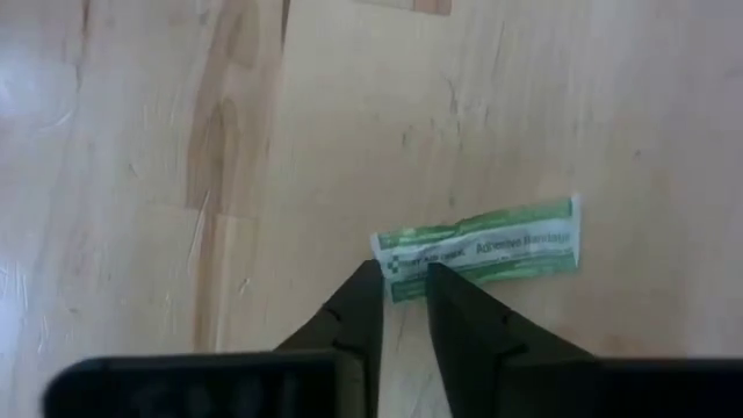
1. State the distance between the gripper fingertips and the green-striped packet seen at (x=514, y=243). Measure in inches. Just the number.
1.3
2. To aim straight at the green strip seen at (x=502, y=218), how far up or down in the gripper's frame should the gripper travel? Measure in inches.
up by 0.9
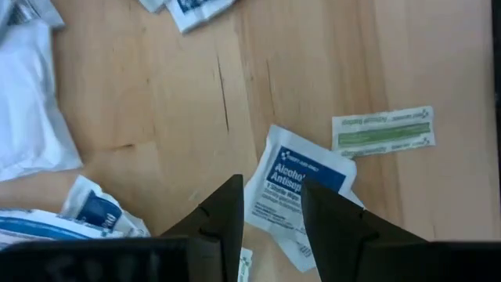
3. State the distance between the gripper fingertips and the alcohol wipe packet seen at (x=294, y=159). Measure in inches. Just the number.
1.1
